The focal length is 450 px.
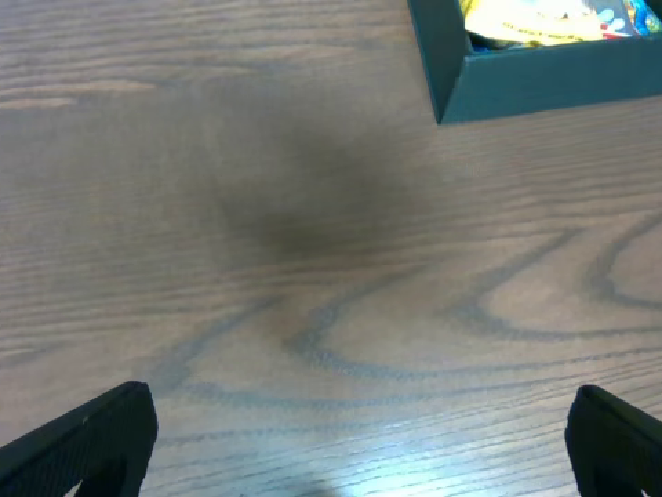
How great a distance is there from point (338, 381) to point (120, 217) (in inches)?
7.47

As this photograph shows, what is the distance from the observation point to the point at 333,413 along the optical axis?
285 millimetres

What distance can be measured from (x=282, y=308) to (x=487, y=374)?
5.62 inches

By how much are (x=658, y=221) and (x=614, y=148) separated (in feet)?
0.208

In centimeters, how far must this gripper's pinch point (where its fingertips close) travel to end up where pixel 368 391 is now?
20.2

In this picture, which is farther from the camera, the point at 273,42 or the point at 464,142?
the point at 273,42

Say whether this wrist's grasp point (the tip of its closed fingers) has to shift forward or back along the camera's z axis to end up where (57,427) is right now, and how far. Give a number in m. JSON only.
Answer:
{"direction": "back", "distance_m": 0.020}

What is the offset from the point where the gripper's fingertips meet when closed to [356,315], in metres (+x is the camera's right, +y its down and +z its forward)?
(0.012, 0.011, 0.205)

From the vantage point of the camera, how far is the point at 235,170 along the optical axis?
1.083ft

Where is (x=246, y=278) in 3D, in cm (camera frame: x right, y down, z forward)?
(-5.7, 2.0, 30.9)

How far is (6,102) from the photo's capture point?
350mm

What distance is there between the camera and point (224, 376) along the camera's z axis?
29.3 centimetres

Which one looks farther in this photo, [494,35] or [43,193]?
[43,193]

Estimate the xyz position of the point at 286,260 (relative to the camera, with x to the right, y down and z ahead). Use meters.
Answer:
(-0.030, 0.008, 0.312)

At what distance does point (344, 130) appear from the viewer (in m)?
0.337

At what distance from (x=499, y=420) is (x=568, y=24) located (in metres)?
0.274

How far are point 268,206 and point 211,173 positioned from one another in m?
0.049

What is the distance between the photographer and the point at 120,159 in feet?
1.099

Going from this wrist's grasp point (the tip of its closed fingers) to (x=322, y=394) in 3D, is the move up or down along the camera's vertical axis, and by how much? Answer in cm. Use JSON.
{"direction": "down", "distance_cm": 5.9}

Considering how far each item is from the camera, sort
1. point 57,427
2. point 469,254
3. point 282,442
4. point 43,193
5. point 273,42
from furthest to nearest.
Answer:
point 273,42
point 43,193
point 469,254
point 282,442
point 57,427

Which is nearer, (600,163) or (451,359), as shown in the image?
(451,359)

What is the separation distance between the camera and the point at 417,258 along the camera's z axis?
30.9 cm

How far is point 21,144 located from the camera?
1.117 ft

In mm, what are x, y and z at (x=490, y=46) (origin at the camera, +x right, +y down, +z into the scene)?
(112, -142, 307)

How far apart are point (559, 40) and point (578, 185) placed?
0.339 feet

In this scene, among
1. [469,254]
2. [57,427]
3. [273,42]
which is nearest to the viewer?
[57,427]

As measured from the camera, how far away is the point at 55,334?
30.3 centimetres
